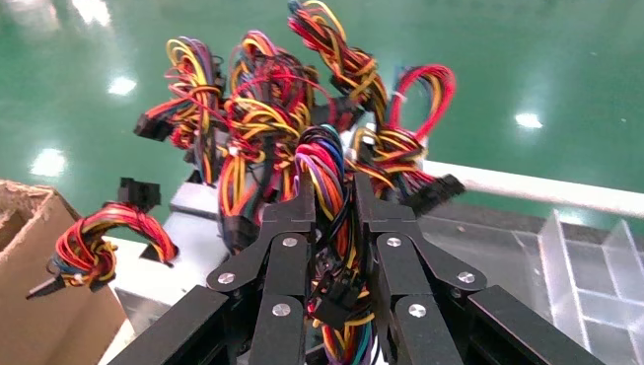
Q: how far away is point (199, 217) from the camera in this shot
A: About 35.1 cm
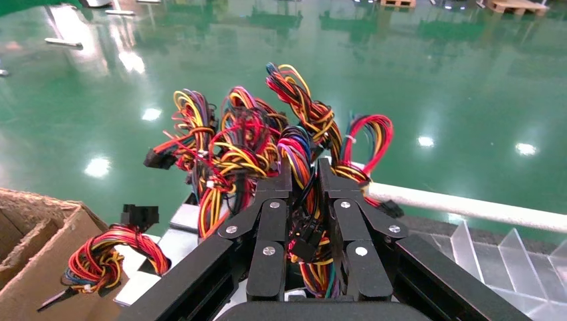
Q: how far away is point (416, 225) from the camera in this shot
A: About 49.3 cm
